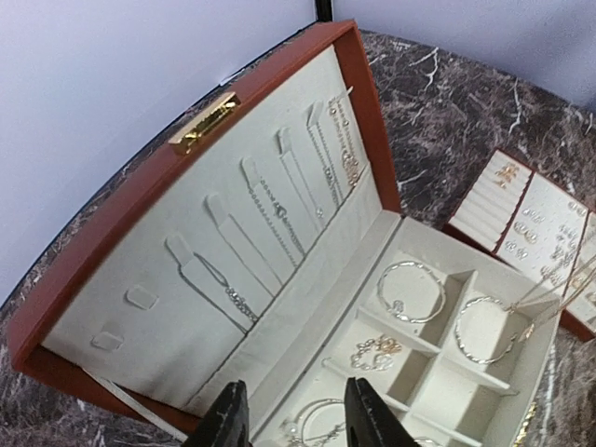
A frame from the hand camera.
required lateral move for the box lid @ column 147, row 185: Left.
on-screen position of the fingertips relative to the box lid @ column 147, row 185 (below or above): Below.
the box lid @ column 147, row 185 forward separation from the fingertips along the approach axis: 41 millimetres.
